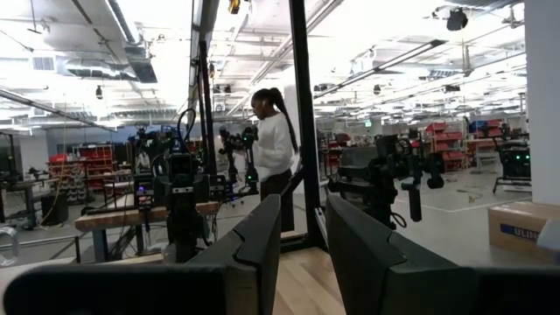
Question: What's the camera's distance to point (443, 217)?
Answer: 4.07 metres

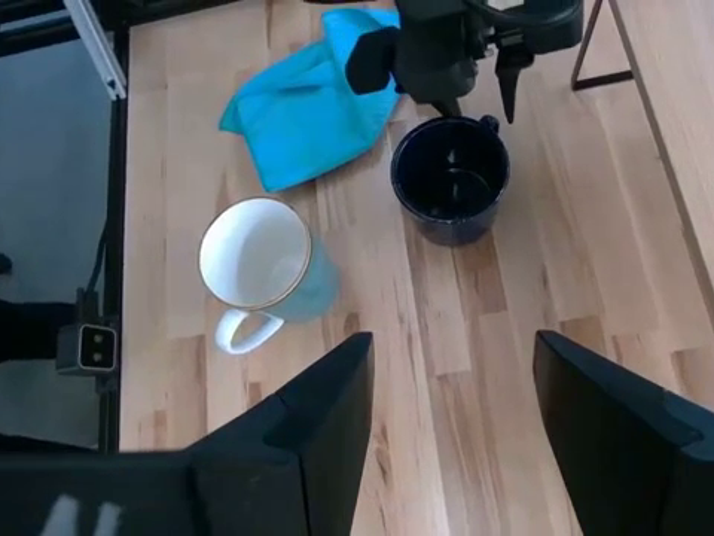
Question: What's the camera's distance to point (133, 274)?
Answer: 0.57 metres

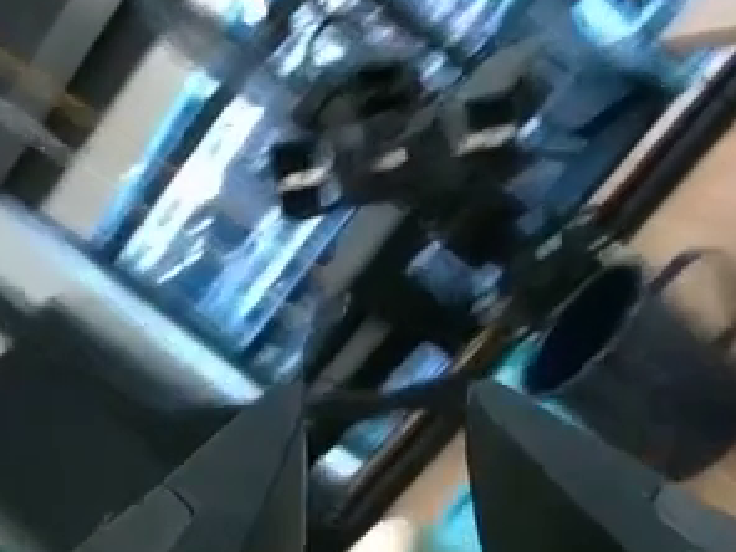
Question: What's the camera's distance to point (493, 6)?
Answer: 3.20 metres

